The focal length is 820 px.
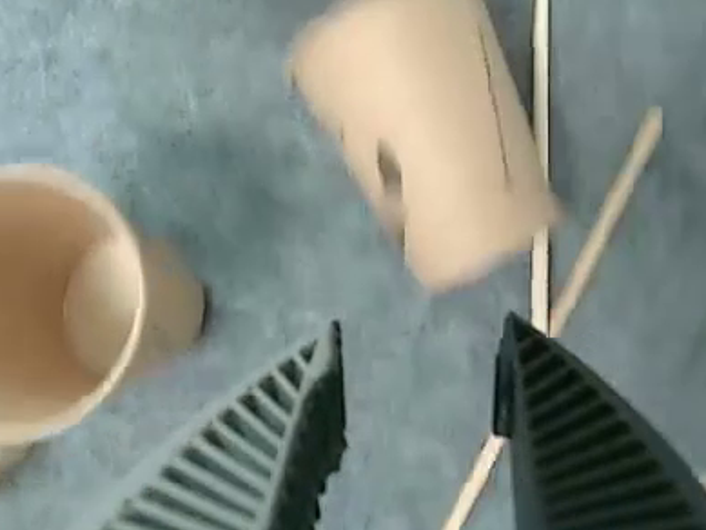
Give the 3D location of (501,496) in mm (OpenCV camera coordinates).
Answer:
(54, 84, 295)

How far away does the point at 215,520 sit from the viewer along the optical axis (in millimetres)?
93

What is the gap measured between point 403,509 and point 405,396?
0.040 meters

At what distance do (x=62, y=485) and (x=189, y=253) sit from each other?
0.097 meters

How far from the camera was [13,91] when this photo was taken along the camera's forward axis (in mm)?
335

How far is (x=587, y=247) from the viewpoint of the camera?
0.988 ft

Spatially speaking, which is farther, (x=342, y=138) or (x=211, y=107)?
(x=211, y=107)

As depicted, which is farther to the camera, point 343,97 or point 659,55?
point 659,55

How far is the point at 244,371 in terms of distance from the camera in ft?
1.021

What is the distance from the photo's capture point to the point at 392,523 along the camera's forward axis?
0.299m

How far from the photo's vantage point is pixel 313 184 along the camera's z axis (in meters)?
0.315

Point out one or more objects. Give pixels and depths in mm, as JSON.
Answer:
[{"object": "toppled paper cup", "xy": [423, 122], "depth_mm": 249}]

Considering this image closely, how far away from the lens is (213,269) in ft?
1.039

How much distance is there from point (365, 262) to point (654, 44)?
5.48 inches

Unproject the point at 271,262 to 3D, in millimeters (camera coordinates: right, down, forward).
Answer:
(-31, -1, 314)

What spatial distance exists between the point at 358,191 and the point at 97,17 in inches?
4.95

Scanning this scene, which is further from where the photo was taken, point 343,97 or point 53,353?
point 53,353

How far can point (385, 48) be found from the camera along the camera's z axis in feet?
0.810
